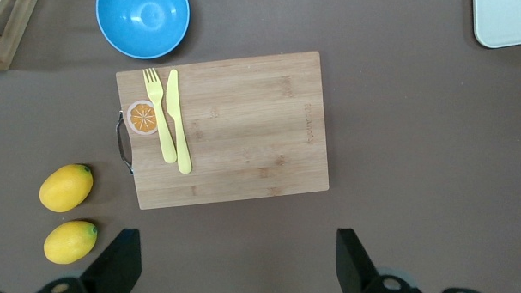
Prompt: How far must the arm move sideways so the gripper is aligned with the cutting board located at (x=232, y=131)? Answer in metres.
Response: left 0.04 metres

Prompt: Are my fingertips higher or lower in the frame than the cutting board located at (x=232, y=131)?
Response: lower

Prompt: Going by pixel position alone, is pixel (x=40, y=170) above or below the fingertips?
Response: above

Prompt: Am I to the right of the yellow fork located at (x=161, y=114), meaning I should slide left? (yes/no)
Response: yes

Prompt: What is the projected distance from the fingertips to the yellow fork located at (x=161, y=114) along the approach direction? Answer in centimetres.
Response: 38 centimetres

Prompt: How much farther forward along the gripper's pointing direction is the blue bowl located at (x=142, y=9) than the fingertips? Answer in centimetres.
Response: 37 centimetres

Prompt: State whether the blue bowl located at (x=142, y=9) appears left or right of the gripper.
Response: left

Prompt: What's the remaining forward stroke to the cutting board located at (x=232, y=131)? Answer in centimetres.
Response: 39 centimetres

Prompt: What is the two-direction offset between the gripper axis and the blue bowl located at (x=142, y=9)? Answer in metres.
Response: left 0.17 metres; up 0.19 metres

